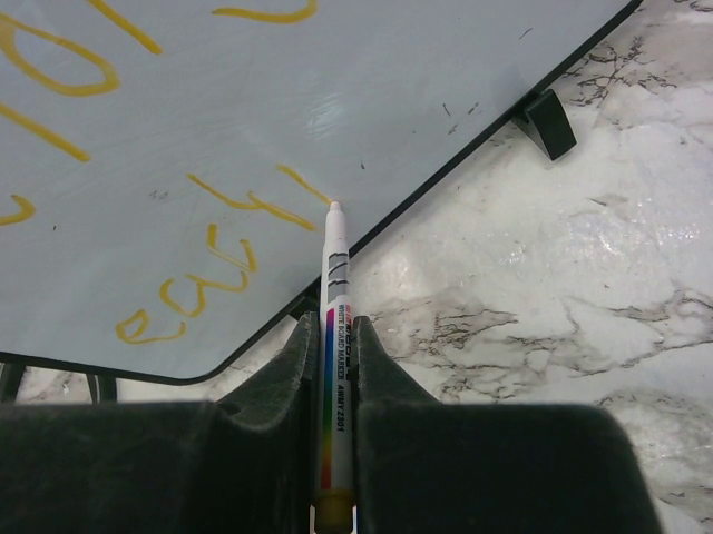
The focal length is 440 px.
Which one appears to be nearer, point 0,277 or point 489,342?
point 0,277

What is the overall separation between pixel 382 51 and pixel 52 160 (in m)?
0.11

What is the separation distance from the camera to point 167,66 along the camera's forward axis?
0.412ft

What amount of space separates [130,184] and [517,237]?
0.543 feet

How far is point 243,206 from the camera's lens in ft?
0.57

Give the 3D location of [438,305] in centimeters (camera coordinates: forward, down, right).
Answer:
(22.1, 1.8, 3.9)

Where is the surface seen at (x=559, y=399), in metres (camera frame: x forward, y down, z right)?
(0.196, 0.059, 0.090)

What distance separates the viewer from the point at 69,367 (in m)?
0.20

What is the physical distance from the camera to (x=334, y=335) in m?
0.13

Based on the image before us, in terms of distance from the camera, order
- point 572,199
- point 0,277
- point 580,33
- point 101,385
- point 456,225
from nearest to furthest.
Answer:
point 0,277 < point 580,33 < point 572,199 < point 456,225 < point 101,385

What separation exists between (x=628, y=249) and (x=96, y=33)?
8.23 inches

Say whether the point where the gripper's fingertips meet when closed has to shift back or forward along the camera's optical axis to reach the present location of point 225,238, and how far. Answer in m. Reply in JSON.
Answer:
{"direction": "forward", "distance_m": 0.032}

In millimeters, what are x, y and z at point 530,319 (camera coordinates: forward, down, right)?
(203, 23, 80)

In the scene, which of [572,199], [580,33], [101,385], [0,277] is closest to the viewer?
[0,277]

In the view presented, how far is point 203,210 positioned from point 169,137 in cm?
3.3

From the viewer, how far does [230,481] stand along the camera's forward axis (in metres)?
0.05

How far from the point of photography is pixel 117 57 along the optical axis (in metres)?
0.12

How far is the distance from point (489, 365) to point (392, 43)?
146 millimetres

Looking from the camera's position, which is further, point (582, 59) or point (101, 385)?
point (101, 385)

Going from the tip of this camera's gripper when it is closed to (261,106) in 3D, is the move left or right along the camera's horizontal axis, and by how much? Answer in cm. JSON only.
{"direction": "left", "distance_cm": 2.7}

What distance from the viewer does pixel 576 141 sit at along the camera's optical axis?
0.633 feet

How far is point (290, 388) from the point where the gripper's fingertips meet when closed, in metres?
0.06

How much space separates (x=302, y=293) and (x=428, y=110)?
0.11m

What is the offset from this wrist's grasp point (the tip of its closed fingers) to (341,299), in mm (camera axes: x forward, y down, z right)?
(-6, -10, 0)

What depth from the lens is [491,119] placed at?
19.2cm

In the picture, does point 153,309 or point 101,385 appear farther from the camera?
point 101,385

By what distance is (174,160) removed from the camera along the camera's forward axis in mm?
147
